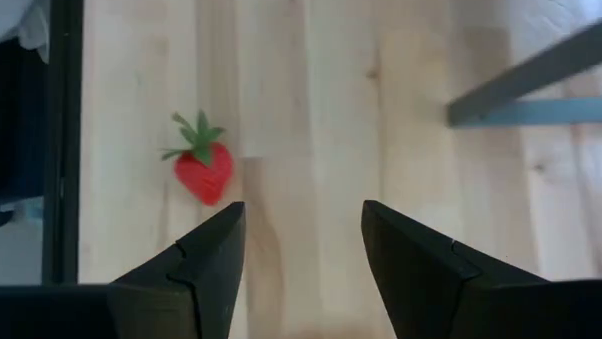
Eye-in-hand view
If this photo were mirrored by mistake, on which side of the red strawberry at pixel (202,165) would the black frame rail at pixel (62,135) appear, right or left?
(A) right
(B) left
(A)
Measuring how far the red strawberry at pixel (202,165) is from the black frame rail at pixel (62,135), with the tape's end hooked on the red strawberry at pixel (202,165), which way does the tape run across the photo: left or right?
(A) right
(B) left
(B)
